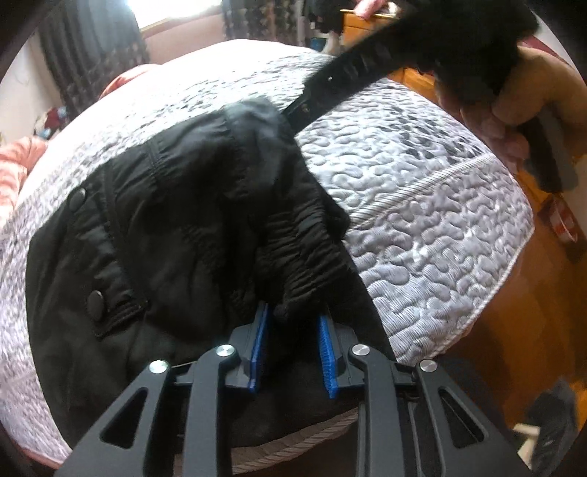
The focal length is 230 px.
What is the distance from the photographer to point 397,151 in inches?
9.79

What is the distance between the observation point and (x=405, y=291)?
0.572 feet

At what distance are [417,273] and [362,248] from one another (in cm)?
5.7

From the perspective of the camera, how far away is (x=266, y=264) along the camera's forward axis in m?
0.112

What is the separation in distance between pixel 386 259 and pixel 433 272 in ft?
0.164

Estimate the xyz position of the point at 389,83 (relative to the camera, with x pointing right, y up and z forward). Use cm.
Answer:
(22.9, 39.6, 38.8)

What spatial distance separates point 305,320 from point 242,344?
3.7cm

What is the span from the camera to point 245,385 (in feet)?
0.209

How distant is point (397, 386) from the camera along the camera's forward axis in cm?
6.3

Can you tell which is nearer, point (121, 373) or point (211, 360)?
point (211, 360)

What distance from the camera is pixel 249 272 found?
0.392 ft

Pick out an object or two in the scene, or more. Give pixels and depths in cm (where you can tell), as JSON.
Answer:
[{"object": "wooden floor", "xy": [532, 312]}, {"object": "elastic waistband", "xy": [305, 264], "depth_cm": 10.7}, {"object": "pants", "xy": [256, 146], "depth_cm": 12.4}, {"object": "grey quilted bedspread", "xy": [422, 206], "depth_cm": 21.5}]

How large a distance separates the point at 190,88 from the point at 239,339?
59.7 cm

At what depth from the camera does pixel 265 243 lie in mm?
115

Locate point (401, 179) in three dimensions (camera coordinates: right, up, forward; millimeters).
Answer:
(123, 80, 227)

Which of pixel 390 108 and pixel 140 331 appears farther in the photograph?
pixel 390 108

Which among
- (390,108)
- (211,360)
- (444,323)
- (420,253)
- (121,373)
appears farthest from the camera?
(390,108)

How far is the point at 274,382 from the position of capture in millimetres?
112
